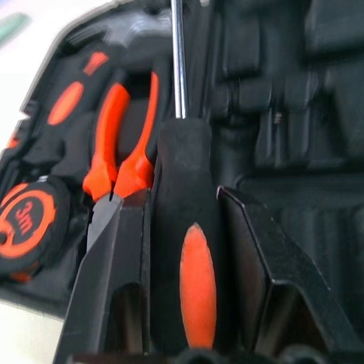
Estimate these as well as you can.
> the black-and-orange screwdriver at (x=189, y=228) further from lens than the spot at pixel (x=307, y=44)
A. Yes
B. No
B
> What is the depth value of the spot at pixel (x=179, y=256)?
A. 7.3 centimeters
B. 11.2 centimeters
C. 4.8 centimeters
A
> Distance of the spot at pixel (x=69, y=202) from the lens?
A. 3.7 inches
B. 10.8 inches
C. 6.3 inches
C
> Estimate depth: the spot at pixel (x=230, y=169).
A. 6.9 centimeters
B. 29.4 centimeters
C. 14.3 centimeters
C
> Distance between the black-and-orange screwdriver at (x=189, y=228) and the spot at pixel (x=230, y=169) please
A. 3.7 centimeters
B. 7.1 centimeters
B
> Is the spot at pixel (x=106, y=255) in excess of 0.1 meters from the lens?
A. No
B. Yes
A
